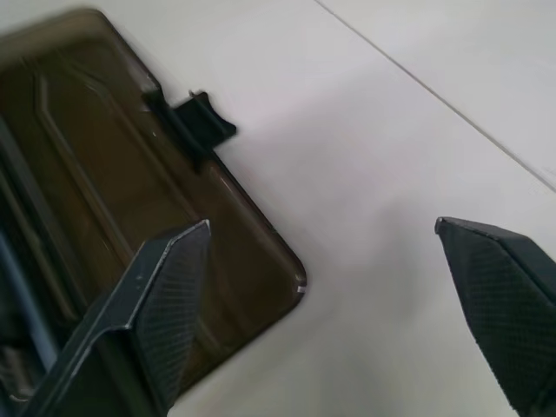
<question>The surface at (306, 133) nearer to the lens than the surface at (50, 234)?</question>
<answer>no</answer>
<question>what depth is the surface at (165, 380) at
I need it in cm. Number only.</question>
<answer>6.7</answer>
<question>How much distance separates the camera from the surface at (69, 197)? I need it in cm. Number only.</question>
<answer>15.8</answer>
